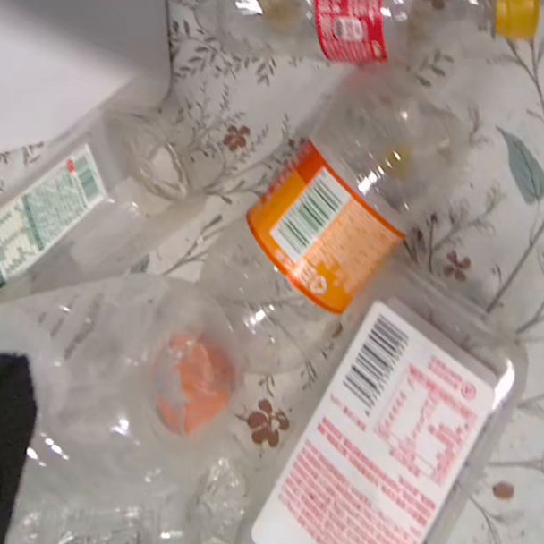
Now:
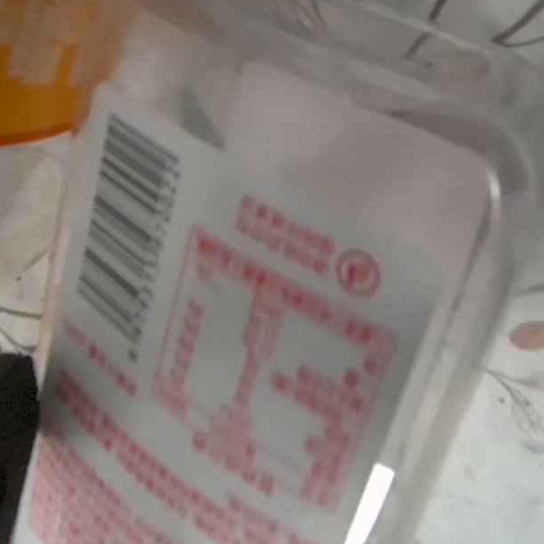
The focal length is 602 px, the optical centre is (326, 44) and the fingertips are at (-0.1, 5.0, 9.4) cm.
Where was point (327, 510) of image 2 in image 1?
[439, 485]
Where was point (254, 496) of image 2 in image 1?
[410, 477]
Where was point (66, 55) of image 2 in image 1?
[358, 284]
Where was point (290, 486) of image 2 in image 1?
[426, 473]
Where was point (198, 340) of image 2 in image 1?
[401, 408]
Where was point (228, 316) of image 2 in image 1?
[416, 400]
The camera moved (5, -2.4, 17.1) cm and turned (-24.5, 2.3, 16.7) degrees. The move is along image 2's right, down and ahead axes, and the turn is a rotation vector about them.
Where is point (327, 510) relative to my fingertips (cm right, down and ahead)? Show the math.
In image 1: (439, 485)
Lens distortion: small
Without the rotation = (439, 485) rotated by (24.5, -2.3, -16.7) degrees = (465, 134)
Parallax in y = 134 − 510 = -376 px
Pixels from centre = 134 − 44 = 90 px
Depth = (focal length × move down − pixels from centre × move ahead) ÷ parallax = (602 × (-2.4) − 90 × 17.1) ÷ (-376) = (-1444.8 − 1539) ÷ (-376) = -2983.8 ÷ (-376) = 7.9 cm
Right of the camera ≈ 0.0 cm
Down from the camera ≈ 5.8 cm
From the fingertips = (right, down, depth) − fingertips = (0.0, 5.8, 7.9) − (-0.1, 5.0, 9.4) = (0.1, 0.8, -1.5) cm
Between the fingers? yes
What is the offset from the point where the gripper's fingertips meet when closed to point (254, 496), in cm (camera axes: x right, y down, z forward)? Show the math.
In image 1: (410, 477)
Lens distortion: small
Without the rotation = (410, 477) rotated by (24.5, -2.3, -16.7) degrees = (440, 135)
Parallax in y = 135 − 496 = -361 px
Pixels from centre = 135 − 44 = 91 px
Depth = (focal length × move down − pixels from centre × move ahead) ÷ parallax = (602 × (-2.4) − 91 × 17.1) ÷ (-361) = (-1444.8 − 1556.1) ÷ (-361) = -3000.9 ÷ (-361) = 8.3 cm
Right of the camera ≈ -1.0 cm
Down from the camera ≈ 5.8 cm
From the fingertips = (right, down, depth) − fingertips = (-1.0, 5.8, 8.3) − (-0.1, 5.0, 9.4) = (-0.9, 0.8, -1.1) cm
Between the fingers? yes
